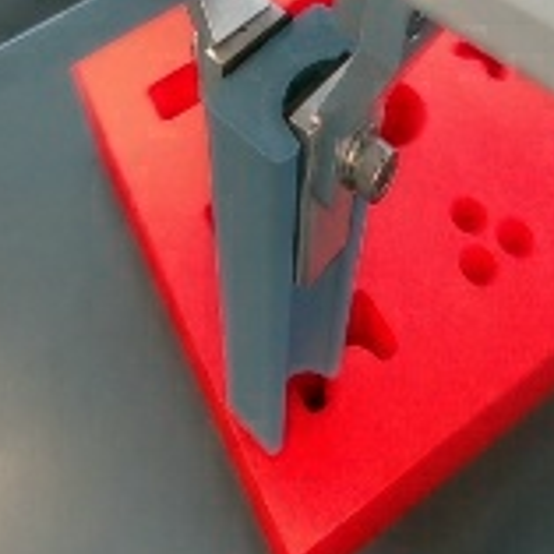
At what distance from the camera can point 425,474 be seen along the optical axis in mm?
212

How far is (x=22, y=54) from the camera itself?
383mm

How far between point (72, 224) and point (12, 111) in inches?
3.63

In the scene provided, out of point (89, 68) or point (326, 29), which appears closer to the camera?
point (326, 29)

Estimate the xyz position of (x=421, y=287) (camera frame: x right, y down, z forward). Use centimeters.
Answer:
(5.8, 0.4, 22.6)

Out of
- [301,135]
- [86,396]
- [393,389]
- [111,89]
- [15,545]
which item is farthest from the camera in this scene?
[111,89]

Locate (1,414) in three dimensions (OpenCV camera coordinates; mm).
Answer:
(-135, 50, 259)

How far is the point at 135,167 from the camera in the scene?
0.854 ft

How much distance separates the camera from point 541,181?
24.8 centimetres

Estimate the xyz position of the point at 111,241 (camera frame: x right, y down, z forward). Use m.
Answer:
(-0.093, -0.015, 0.306)

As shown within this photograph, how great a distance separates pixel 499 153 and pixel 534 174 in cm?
1.7

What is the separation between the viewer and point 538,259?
0.755 feet

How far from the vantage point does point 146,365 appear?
0.886 ft

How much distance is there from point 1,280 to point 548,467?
0.283m

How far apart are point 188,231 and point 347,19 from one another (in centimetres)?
13.2

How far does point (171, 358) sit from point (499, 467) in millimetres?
157

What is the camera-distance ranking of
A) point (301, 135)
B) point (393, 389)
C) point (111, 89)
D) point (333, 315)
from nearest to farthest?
point (301, 135)
point (333, 315)
point (393, 389)
point (111, 89)

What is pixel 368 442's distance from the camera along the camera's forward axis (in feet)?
0.646

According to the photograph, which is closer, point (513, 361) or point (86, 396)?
point (513, 361)

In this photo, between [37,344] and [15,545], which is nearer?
[15,545]

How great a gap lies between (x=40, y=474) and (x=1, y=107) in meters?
0.203

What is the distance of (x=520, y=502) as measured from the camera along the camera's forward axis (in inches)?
9.25

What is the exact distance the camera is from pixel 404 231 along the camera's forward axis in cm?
23.8
